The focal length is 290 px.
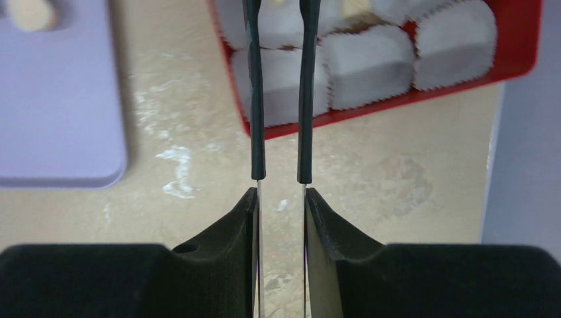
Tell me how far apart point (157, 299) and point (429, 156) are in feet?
1.114

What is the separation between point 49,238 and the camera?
0.305 m

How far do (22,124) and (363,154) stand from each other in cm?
33.1

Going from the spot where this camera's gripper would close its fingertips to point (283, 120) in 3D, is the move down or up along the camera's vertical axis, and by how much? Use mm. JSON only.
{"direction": "up", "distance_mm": 57}

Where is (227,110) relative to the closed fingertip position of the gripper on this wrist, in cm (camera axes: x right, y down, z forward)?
(-5.5, -6.7, 13.1)

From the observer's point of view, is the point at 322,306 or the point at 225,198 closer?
the point at 322,306

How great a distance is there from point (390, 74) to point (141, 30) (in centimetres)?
23.2

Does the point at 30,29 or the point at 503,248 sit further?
the point at 30,29

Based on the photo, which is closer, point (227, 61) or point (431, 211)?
point (227, 61)

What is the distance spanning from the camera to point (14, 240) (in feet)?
0.990

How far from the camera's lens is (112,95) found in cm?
26.0

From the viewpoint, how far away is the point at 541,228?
12.76 inches

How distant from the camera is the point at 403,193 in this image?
1.106ft

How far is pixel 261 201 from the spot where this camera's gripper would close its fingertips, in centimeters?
17.3

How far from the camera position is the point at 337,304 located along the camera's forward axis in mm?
61

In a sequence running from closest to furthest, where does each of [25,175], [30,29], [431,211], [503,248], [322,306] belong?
[503,248]
[322,306]
[30,29]
[25,175]
[431,211]

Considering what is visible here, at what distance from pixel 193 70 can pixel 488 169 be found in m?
0.349

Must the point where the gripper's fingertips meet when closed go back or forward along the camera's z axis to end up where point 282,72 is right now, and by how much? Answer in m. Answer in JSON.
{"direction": "forward", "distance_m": 0.120}

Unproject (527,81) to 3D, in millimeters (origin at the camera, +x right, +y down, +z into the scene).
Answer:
(260, -89, 306)

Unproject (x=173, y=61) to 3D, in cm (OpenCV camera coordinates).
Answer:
(-10.2, -9.2, 25.9)

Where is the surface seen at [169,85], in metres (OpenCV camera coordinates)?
(-0.109, -0.073, 0.266)

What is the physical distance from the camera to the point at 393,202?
1.114 ft

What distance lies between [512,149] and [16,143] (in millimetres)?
521

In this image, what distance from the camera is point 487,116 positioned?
31.5cm

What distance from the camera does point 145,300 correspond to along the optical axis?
33mm

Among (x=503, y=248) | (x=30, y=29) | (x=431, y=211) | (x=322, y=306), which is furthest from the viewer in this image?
(x=431, y=211)

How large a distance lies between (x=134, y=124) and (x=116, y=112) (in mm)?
18
